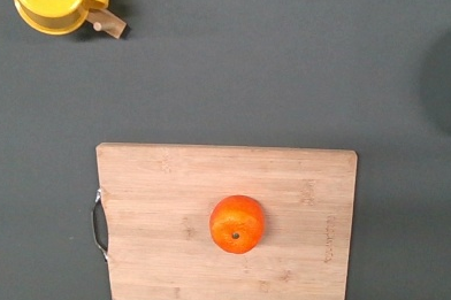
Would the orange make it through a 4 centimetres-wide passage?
No
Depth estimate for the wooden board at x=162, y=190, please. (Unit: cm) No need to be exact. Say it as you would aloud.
Fifty-eight centimetres
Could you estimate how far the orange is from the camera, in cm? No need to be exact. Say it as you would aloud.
Fifty-three centimetres
